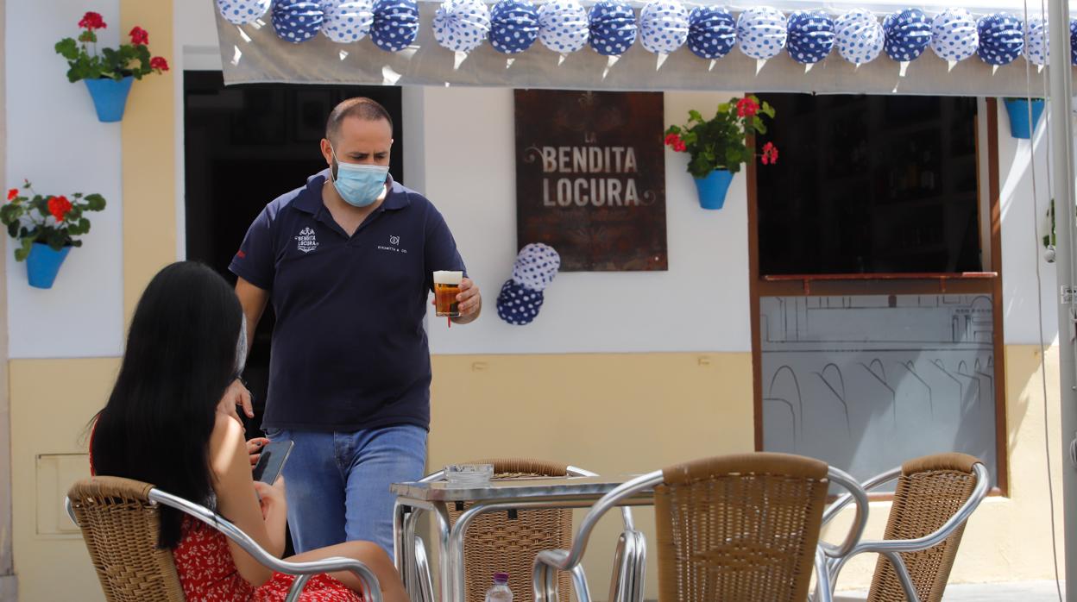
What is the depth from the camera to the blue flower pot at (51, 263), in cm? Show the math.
Opposite edges: (47, 244), (47, 289)
True span parallel to the image plane ≈ 21.8 cm
Span in pixels = 289 - 244 = 45 px
Focal length ≈ 2540 px
Depth = focal length · true span / span in pixels = 2540 · 21.8 / 45 = 1230.5 cm
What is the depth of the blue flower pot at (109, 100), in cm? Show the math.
Opposite edges: (84, 80), (133, 80)
True span parallel to the image plane ≈ 24.6 cm
Span in pixels = 133 - 84 = 49 px
Depth = focal length · true span / span in pixels = 2540 · 24.6 / 49 = 1275.2 cm
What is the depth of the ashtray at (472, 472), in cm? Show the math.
Opposite edges: (444, 473), (493, 473)
True span parallel to the image plane ≈ 13.8 cm
Span in pixels = 493 - 444 = 49 px
Depth = focal length · true span / span in pixels = 2540 · 13.8 / 49 = 715.3 cm
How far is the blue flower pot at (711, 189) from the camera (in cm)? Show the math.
Opposite edges: (714, 169), (714, 210)
True span parallel to the image plane ≈ 22.3 cm
Span in pixels = 210 - 169 = 41 px
Depth = focal length · true span / span in pixels = 2540 · 22.3 / 41 = 1381.5 cm
